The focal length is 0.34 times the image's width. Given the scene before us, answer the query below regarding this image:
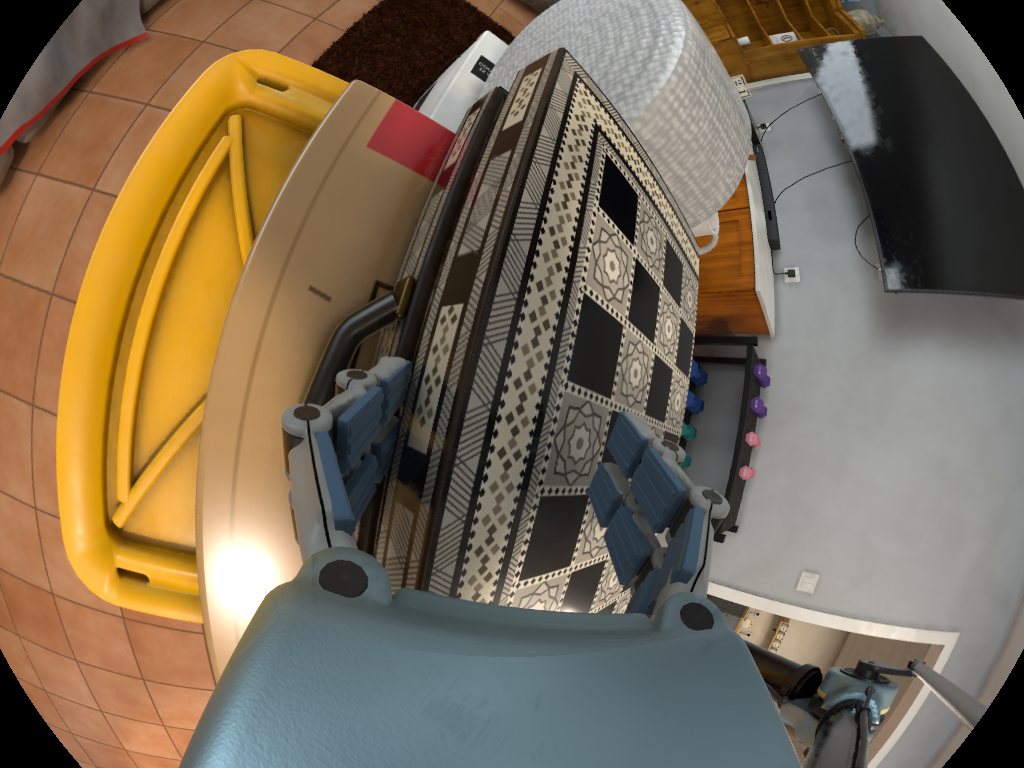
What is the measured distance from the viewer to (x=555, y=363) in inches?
6.13

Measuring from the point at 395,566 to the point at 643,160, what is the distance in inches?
12.09

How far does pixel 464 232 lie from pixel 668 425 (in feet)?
0.743

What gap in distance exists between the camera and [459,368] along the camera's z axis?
124 millimetres

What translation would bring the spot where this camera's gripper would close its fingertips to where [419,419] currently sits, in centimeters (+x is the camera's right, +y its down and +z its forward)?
(-3.4, -1.2, -1.2)

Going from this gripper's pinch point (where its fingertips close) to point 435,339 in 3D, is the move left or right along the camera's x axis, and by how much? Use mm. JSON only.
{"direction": "left", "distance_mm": 29}

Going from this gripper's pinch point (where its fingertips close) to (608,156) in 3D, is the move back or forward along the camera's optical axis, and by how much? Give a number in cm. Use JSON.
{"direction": "forward", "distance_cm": 3.4}

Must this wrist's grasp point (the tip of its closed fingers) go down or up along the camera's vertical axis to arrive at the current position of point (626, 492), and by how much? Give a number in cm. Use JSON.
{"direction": "down", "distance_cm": 2.0}

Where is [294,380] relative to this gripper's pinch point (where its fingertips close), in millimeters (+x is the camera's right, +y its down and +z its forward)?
(-117, -28, 18)

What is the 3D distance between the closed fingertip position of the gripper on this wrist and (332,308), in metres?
0.125

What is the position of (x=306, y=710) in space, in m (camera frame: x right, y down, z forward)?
(-0.022, 0.036, 0.021)

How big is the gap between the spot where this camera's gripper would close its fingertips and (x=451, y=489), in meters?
0.035

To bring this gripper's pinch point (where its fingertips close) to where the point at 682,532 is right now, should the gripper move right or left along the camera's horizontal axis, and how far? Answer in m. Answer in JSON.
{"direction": "right", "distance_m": 0.050}

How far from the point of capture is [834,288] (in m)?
1.058

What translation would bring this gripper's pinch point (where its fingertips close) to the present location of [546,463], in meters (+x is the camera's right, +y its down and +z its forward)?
(0.019, 0.010, 0.011)

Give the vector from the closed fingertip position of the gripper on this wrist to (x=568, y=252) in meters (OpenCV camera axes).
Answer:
(0.030, -0.089, 0.010)

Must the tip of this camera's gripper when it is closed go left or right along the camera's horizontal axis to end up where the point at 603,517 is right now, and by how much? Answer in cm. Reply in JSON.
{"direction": "right", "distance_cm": 4.3}

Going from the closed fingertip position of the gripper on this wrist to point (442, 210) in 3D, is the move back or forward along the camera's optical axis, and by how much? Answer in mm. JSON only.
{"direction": "forward", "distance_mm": 30}

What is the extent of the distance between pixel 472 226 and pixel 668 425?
0.743 feet

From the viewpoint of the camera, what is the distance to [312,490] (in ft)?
0.201
